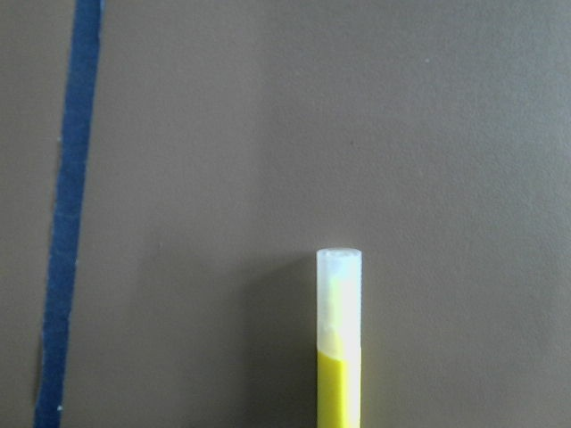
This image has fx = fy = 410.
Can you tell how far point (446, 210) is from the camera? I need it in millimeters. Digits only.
149
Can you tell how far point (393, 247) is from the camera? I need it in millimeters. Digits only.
150
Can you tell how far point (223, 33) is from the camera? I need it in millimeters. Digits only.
141
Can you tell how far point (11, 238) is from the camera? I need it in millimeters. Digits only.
148
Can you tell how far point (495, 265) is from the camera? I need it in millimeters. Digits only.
151
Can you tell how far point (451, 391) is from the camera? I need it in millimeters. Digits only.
157
